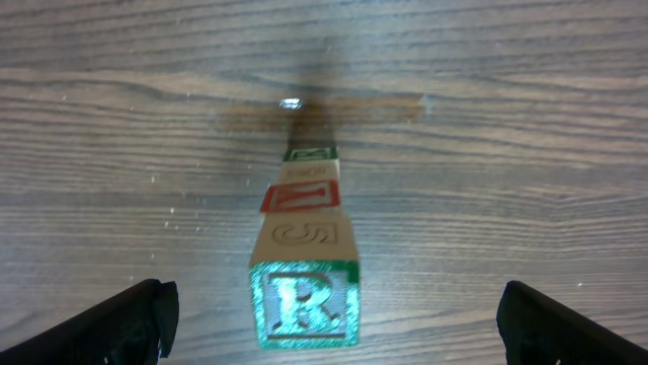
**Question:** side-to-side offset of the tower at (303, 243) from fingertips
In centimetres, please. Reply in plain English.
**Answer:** The left/right displacement of the tower at (303, 243) relative to the tool tip is 0.6 cm to the left.

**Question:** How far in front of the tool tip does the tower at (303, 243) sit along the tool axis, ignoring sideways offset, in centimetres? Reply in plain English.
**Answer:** To be level with the tower at (303, 243), the gripper must still advance 0.7 cm.

